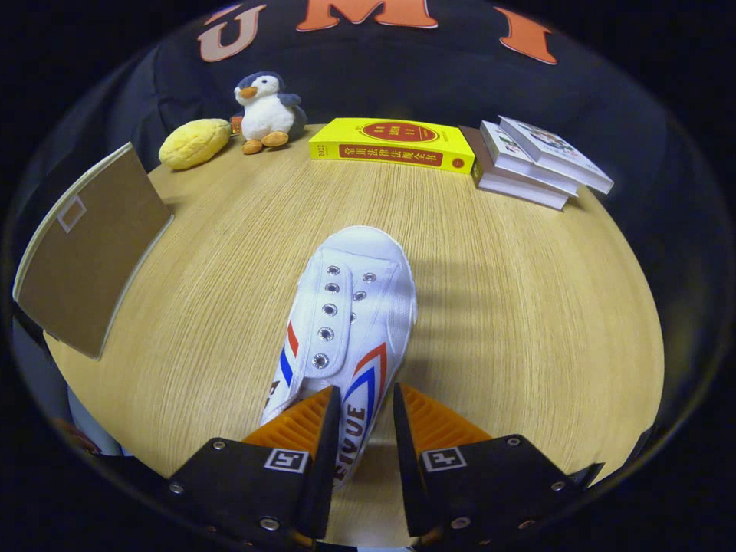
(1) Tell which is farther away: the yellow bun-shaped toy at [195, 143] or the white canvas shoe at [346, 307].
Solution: the yellow bun-shaped toy
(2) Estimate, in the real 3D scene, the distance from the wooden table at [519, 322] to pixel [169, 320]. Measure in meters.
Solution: 0.339 m
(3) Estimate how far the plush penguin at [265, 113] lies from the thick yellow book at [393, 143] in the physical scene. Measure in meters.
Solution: 0.265 m
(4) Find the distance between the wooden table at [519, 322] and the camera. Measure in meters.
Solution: 0.195 m
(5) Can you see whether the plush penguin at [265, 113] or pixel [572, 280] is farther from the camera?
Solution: the plush penguin at [265, 113]
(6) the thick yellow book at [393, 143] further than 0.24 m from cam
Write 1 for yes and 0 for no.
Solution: 1
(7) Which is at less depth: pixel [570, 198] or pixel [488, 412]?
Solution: pixel [488, 412]
